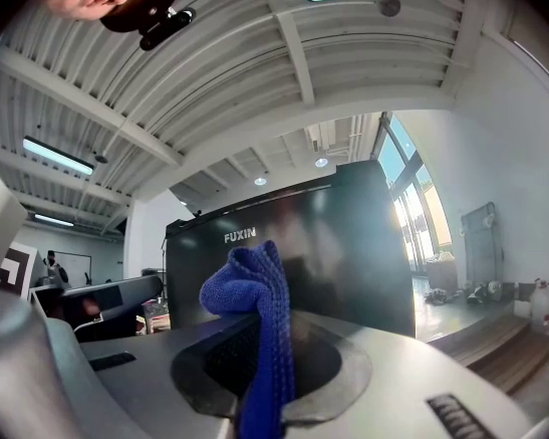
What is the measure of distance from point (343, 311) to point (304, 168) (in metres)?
6.066

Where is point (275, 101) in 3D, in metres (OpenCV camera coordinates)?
(0.011, -1.374, 1.560)

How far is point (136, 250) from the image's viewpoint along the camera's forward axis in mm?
2235

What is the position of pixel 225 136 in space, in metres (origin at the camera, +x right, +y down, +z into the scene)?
(-0.624, -1.079, 1.799)

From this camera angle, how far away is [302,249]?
170 millimetres

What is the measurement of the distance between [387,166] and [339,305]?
5657 mm

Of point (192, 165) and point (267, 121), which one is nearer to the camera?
point (267, 121)

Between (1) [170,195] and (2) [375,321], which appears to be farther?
(1) [170,195]

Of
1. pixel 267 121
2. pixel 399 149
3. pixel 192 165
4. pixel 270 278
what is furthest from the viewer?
pixel 399 149

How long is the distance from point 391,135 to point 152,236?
6293 millimetres

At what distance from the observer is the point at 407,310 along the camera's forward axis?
113 millimetres

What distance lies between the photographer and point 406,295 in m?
0.119

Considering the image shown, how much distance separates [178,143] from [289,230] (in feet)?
7.701

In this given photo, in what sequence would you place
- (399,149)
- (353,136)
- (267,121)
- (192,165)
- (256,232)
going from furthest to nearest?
(353,136)
(399,149)
(192,165)
(267,121)
(256,232)

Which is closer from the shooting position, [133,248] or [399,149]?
[133,248]

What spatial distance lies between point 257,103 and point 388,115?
12.508ft

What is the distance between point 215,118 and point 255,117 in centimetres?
48.2

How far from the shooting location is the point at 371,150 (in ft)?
16.009

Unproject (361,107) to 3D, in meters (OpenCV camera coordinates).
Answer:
(0.954, -1.260, 1.369)

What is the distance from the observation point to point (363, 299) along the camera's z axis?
0.134 metres

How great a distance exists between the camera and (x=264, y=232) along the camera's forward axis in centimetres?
19.0

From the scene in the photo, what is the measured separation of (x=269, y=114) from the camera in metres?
1.633

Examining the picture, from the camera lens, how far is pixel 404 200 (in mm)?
3622
